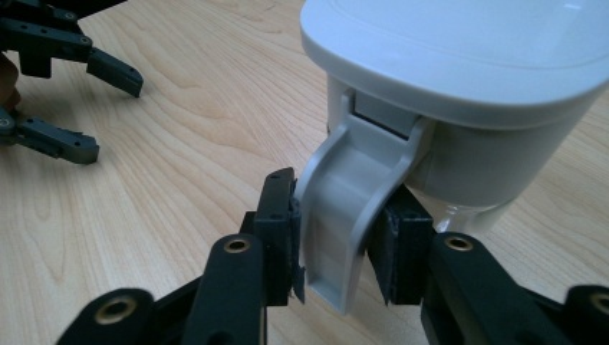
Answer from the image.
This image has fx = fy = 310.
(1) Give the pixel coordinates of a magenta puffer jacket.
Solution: Magenta puffer jacket not visible
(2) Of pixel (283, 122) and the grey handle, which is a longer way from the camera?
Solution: Pixel (283, 122)
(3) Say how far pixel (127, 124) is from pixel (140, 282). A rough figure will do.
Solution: 13 centimeters
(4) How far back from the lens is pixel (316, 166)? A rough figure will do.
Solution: 8 centimeters
